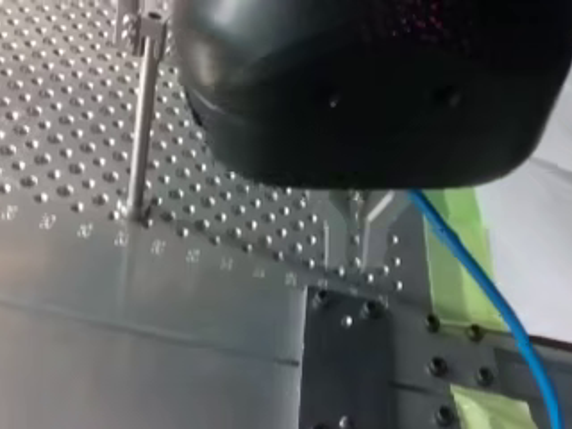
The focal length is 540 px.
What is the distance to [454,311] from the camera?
13.56 inches

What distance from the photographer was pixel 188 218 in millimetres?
337

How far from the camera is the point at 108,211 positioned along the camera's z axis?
0.324m

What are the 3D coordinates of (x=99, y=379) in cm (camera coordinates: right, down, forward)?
(-8.7, 7.7, 25.6)

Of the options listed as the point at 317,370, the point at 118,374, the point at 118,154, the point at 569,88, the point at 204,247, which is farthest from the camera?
the point at 569,88

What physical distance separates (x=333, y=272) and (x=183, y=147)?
0.136m

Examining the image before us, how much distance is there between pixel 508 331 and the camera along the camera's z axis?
0.346 meters

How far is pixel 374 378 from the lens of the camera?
0.956 feet

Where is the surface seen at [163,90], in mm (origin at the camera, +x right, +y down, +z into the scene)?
(-91, -93, 416)

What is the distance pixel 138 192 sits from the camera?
318 mm

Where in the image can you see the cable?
[483,286]

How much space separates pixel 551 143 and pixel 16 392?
1.690 ft

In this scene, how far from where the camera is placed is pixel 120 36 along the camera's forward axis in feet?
0.819

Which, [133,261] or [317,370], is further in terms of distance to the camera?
[133,261]

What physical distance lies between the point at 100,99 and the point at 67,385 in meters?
0.214

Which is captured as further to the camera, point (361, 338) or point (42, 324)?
point (361, 338)

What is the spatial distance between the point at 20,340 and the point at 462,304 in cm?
25.6

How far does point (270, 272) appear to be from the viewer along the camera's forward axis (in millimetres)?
326
